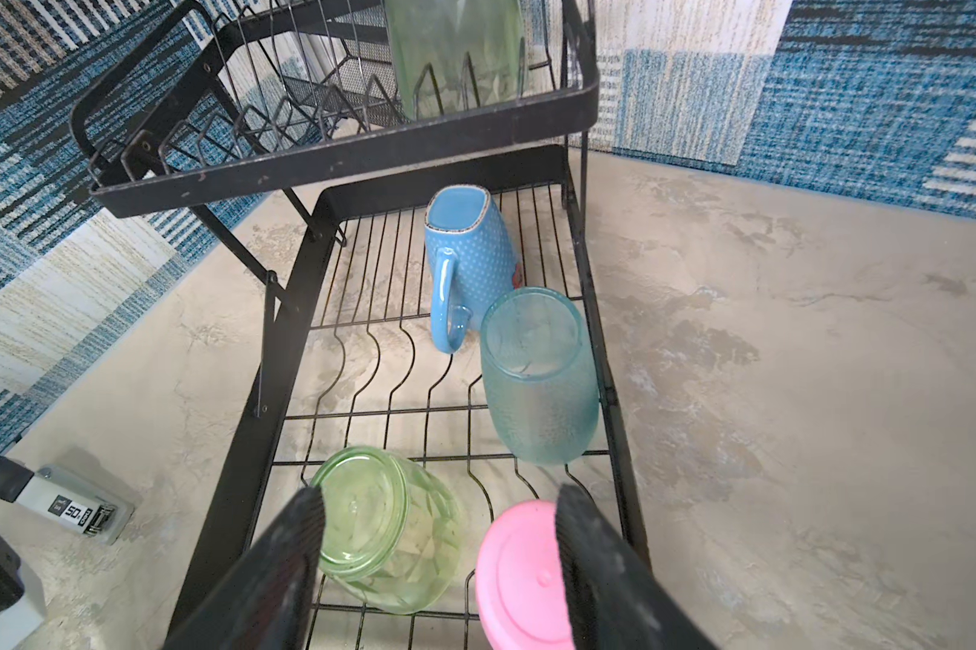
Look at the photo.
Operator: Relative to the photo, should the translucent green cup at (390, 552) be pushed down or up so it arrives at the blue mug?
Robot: Up.
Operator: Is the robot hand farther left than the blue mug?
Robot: Yes.
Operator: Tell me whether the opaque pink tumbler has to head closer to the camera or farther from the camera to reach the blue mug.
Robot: Farther.
